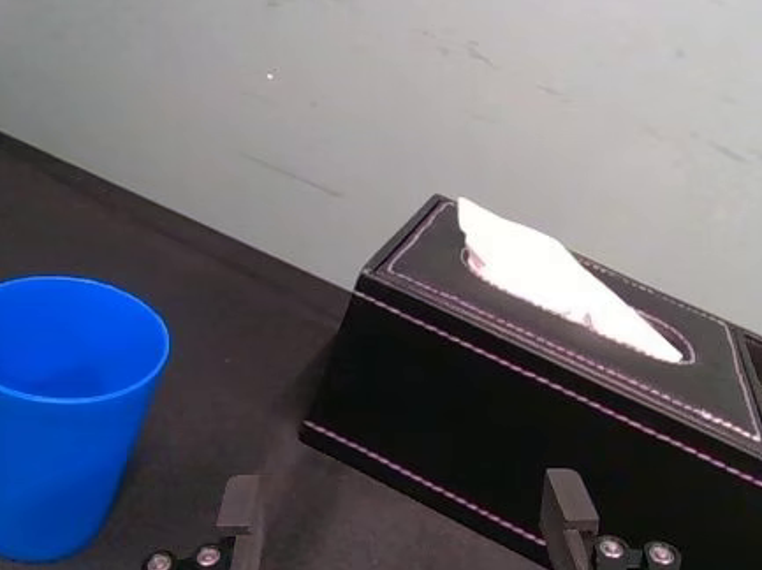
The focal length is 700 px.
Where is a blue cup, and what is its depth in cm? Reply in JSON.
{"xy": [60, 356], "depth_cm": 24.8}
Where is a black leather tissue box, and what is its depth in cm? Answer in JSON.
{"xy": [748, 456], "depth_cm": 25.4}
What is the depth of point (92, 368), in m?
0.252
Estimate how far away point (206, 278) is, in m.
0.419
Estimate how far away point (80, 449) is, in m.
0.203
